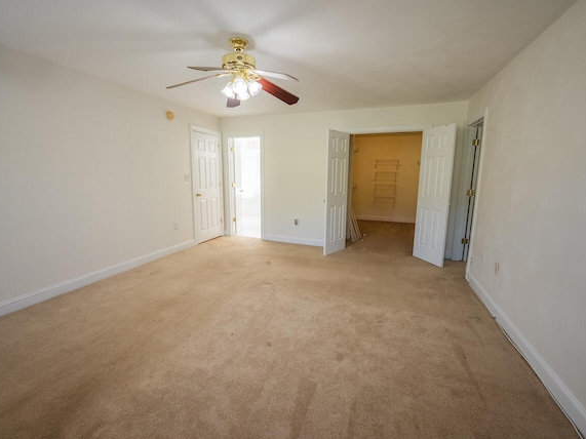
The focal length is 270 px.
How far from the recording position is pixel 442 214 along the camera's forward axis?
12.8ft

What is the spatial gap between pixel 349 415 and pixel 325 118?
14.1 ft

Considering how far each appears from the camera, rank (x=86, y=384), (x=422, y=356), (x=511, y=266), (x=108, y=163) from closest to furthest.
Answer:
(x=86, y=384)
(x=422, y=356)
(x=511, y=266)
(x=108, y=163)

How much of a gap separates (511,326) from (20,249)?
4.46m

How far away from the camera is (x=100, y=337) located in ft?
6.98

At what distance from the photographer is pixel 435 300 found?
2.94m

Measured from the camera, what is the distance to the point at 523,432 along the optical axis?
4.80 ft

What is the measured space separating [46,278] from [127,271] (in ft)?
2.97

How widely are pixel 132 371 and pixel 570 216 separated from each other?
295 cm

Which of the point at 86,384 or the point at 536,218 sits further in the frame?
the point at 536,218

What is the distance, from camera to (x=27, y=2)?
5.40ft

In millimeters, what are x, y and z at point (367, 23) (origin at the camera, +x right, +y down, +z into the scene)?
(529, -1403, 1951)

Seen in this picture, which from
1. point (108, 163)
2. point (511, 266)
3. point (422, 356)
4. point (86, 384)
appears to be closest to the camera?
point (86, 384)

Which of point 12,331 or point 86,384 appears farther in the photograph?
point 12,331

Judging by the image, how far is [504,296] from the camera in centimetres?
249

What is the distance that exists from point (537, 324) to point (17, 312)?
436 centimetres

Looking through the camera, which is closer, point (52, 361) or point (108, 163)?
point (52, 361)

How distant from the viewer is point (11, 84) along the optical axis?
7.61 feet

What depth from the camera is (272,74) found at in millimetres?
2101

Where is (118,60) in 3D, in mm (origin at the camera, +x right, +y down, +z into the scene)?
(-1698, -1546, 2533)

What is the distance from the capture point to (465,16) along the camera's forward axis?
1.89 metres

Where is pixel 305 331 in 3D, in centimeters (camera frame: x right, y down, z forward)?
(10, 96, 230)

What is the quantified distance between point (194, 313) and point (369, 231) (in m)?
4.70
